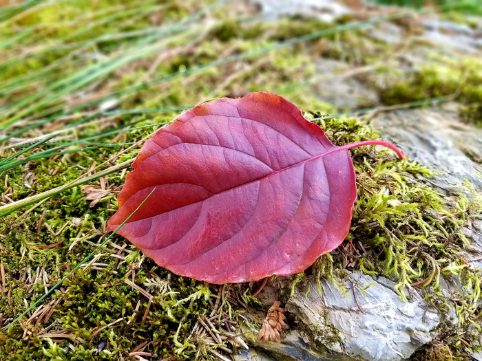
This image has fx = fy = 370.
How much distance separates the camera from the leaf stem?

Around 0.119 metres.

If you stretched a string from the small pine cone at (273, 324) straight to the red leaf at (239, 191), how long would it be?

Around 0.041 metres.

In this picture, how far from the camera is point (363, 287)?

Around 0.114 metres.

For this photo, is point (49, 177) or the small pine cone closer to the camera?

The small pine cone.

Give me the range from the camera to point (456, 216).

Around 0.125 metres.

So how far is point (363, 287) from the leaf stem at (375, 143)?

Around 0.046 metres.

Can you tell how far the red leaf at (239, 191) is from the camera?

Around 0.109 metres.

